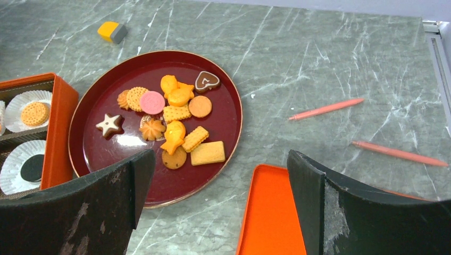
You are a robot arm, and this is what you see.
Prompt: where is the pink round relative to the camera? answer as x, y, z in centimeters, using x right, y down, z forward.
Response: (-14.0, -4.2, 41.9)

